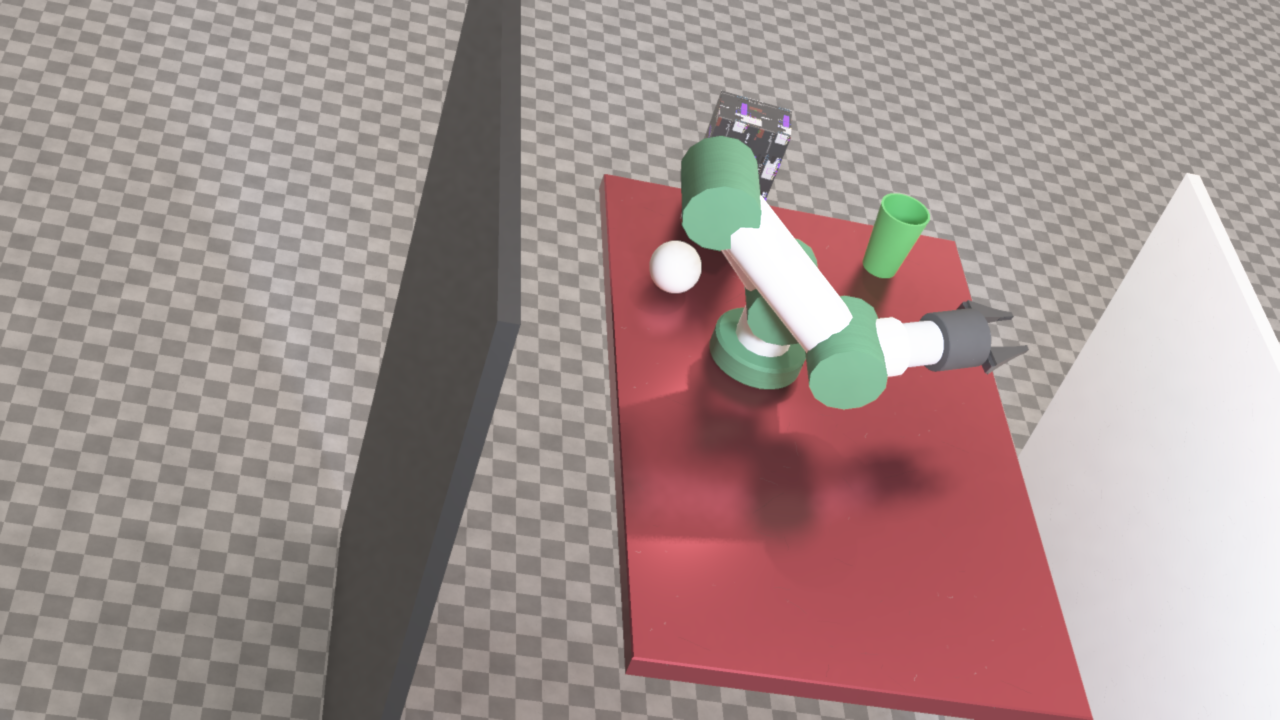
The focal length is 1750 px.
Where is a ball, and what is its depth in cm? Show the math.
Location: (675, 267)
Edges: (649, 267), (700, 267)
Span in the image = 700 − 649 = 51 px
Physical span ≈ 6.5 cm
Distance from the camera = focal length × physical span ÷ span in the image = 1750 × 6.5 ÷ 51 = 223.0 cm
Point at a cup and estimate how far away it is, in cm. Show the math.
Location: (894, 234)
Edges: (873, 274), (911, 197)
Span in the image = √((911 − 873)² + (274 − 197)²) = 86 px
Physical span ≈ 11.7 cm
Distance from the camera = focal length × physical span ÷ span in the image = 1750 × 11.7 ÷ 86 = 238.1 cm
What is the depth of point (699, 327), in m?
2.23
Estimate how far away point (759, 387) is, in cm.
216.5
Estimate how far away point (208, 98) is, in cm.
366.6
